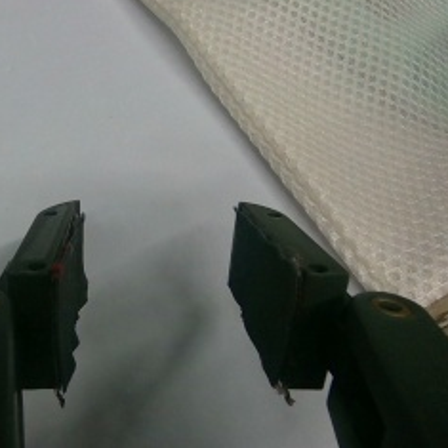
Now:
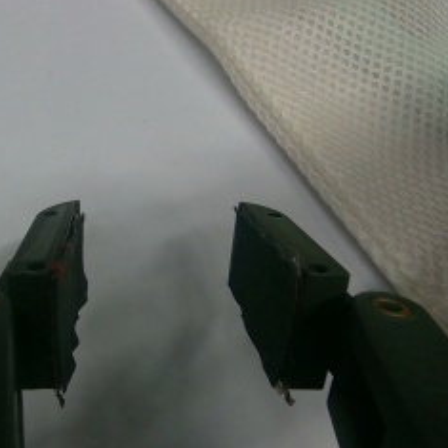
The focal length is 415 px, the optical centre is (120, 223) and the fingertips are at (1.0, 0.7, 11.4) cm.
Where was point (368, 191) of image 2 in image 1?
[338, 188]
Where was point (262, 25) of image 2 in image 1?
[225, 8]
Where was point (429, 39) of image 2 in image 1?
[396, 19]
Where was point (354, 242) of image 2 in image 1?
[326, 243]
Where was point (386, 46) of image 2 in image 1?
[351, 27]
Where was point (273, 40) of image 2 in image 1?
[237, 23]
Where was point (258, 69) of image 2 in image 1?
[221, 52]
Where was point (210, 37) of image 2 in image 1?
[174, 20]
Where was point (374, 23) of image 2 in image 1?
[340, 4]
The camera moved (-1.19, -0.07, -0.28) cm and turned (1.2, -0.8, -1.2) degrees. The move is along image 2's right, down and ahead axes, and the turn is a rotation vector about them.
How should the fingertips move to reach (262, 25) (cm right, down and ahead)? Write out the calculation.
Match in image 1: (225, 8)
Lens distortion: small
Corrected for the turn = (225, 8) rotated by (-1.2, 0.8, 1.2) degrees = (234, 20)
Disparity in x = 234 - 262 = -28 px
Pixels from centre = 234 - 120 = 114 px
Depth = (focal length * move right - pixels from centre * move ahead) / disparity = (415 * (-1.19) - 114 * (-0.28)) / (-28) = (-493.85 - (-31.92)) / (-28) = -461.93 / (-28) = 16.5 cm
Right of the camera = (x - centre x) * depth / focal length = (262 - 120) * 16.5 / 415 = 5.6 cm
Down from the camera = (y - centre y) * depth / focal length = (25 - 223) * 16.5 / 415 = -7.9 cm
From the fingertips = (right, down, depth) - fingertips = (5.6, -7.9, 16.5) - (1.0, 0.7, 11.4) = (4.6, -8.6, 5.1) cm
If I closed now, would that point be between the fingertips? no
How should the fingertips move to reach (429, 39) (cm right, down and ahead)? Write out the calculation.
Match in image 1: (396, 19)
Lens distortion: small
Corrected for the turn = (396, 19) rotated by (-1.2, 0.8, 1.2) degrees = (406, 34)
Disparity in x = 406 - 429 = -23 px
Pixels from centre = 406 - 120 = 286 px
Depth = (focal length * move right - pixels from centre * move ahead) / disparity = (415 * (-1.19) - 286 * (-0.28)) / (-23) = (-493.85 - (-80.08)) / (-23) = -413.77 / (-23) = 18.0 cm
Right of the camera ~ 13.6 cm
Down from the camera ~ -8.1 cm
From the fingertips = (right, down, depth) - fingertips = (13.6, -8.1, 18.0) - (1.0, 0.7, 11.4) = (12.6, -8.8, 6.6) cm
If I closed now, would that point be between the fingertips? no
